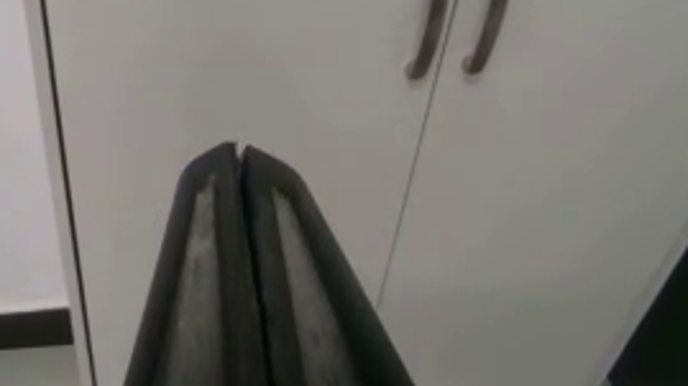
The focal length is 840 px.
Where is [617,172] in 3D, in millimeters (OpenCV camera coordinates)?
(206, -15, 709)

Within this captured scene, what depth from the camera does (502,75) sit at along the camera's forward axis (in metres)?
0.605

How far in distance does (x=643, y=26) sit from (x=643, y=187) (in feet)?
0.547

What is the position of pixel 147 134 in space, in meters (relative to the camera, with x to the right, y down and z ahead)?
(-0.131, -0.039, 0.546)

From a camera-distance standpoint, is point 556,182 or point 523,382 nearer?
point 556,182

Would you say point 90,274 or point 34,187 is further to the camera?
point 34,187

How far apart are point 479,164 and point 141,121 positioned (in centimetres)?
26.2

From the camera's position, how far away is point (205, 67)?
1.724ft

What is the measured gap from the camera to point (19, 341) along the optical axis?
3.612ft

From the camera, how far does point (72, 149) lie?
1.752 ft

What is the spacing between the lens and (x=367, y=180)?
0.643 m

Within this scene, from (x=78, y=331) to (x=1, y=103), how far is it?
31.5cm

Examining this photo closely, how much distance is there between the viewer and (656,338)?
3.619 feet

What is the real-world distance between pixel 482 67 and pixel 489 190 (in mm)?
130

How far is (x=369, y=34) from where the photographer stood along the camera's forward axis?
0.547 meters

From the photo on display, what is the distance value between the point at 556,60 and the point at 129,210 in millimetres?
311

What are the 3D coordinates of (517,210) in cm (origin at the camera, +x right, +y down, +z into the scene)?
(13.3, 1.5, 71.3)

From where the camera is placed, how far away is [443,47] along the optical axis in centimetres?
57.5

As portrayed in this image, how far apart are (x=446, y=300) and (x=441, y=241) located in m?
0.084

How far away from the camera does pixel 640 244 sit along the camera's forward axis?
0.783 meters
